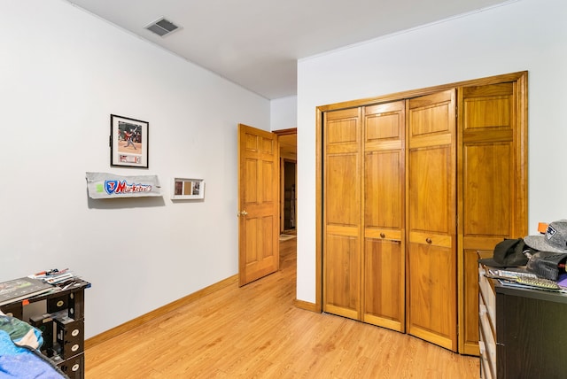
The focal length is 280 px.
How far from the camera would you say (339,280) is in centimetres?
273

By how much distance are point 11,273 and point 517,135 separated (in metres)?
3.59

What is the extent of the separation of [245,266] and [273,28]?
2761mm

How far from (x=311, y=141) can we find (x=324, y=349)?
75.2 inches

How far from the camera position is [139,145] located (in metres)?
2.58

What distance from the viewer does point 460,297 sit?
2.11 m

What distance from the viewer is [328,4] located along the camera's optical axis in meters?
2.13

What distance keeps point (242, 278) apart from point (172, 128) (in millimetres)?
2026

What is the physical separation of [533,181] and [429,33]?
4.67 ft

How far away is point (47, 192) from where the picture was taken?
6.52 ft

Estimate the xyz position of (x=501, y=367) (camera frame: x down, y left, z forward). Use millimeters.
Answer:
(731, -899, 1139)

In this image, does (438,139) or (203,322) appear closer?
(438,139)

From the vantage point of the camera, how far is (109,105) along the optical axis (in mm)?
2357

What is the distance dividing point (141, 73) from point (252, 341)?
263 centimetres

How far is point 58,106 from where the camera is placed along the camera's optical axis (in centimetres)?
204

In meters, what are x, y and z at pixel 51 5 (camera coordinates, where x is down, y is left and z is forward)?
(-1.33, 1.67, 2.00)

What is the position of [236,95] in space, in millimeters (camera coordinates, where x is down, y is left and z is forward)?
(-1278, 630, 3748)

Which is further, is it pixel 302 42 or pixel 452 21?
pixel 302 42

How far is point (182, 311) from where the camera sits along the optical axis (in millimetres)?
2889

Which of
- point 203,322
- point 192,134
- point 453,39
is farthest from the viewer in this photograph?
point 192,134

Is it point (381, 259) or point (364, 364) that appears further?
point (381, 259)

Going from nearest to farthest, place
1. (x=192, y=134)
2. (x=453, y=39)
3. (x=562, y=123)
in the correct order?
1. (x=562, y=123)
2. (x=453, y=39)
3. (x=192, y=134)

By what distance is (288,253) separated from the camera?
5449mm
